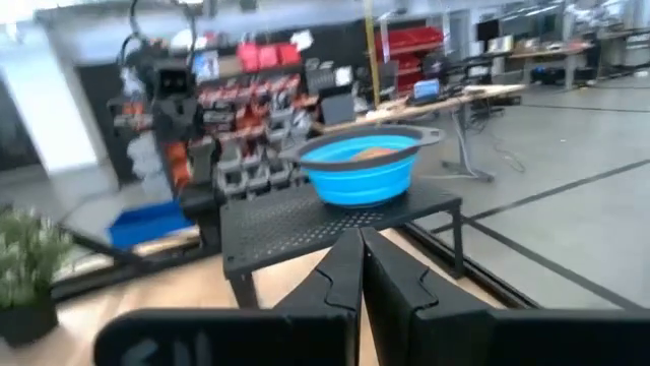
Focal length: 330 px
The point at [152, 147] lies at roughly 254.2 centimeters from the camera.
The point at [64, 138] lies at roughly 409.2 centimeters from the camera.
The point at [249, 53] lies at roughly 220.1 centimeters from the camera.
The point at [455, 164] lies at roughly 345.0 centimeters from the camera.
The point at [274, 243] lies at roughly 40.9 centimeters from the camera.
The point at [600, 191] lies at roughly 243.0 centimeters from the camera.
